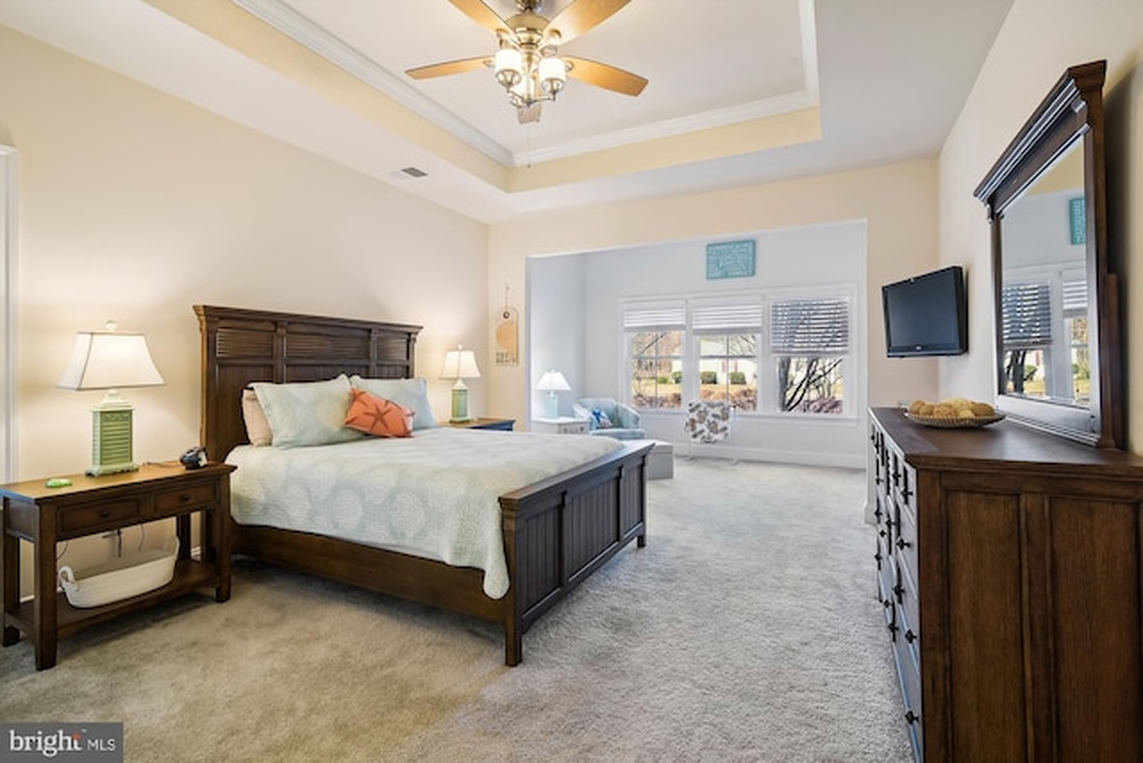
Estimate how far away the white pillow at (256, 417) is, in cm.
332.6
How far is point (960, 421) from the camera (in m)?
1.89
